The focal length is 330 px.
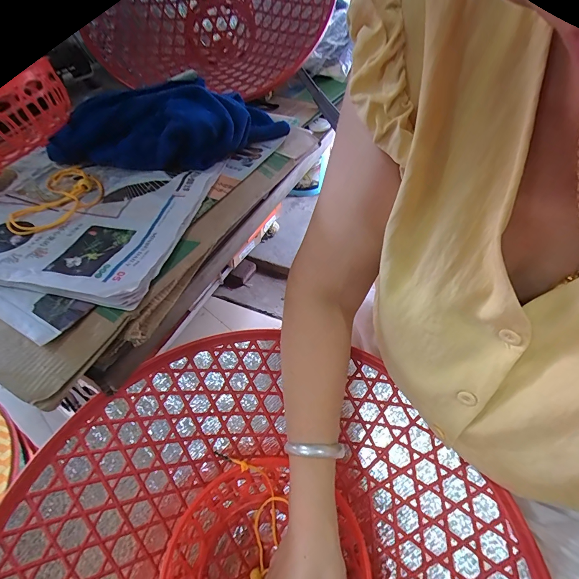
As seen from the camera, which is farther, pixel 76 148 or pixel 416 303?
pixel 76 148

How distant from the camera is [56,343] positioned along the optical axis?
0.815ft

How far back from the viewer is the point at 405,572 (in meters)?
0.300

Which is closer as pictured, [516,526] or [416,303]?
[416,303]

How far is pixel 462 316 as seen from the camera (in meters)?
0.222

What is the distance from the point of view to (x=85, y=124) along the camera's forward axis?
0.392 meters

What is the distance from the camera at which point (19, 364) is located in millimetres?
241

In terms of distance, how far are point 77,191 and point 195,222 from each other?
141mm

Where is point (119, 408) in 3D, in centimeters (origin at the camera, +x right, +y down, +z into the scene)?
(-16.7, 11.7, 31.9)

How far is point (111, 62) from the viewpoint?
21.71 inches

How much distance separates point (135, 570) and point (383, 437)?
0.263m

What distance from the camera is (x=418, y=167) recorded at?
7.83 inches

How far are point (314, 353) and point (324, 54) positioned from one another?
0.606 metres

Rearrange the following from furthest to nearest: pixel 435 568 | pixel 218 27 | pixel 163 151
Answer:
pixel 218 27 → pixel 163 151 → pixel 435 568

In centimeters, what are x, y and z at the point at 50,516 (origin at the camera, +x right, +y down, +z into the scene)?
(-19.6, 18.6, 26.7)

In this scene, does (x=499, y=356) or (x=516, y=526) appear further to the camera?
(x=516, y=526)

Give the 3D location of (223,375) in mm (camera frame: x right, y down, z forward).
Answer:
(-75, 98, 369)

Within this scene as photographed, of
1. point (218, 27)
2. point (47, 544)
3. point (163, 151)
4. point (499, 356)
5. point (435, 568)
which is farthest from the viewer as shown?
point (218, 27)

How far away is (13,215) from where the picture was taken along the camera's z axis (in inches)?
12.93

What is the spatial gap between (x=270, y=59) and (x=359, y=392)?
1.872 ft

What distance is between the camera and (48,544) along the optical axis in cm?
25.8

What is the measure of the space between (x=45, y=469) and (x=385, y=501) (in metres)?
0.317

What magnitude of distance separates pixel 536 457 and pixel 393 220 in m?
0.189
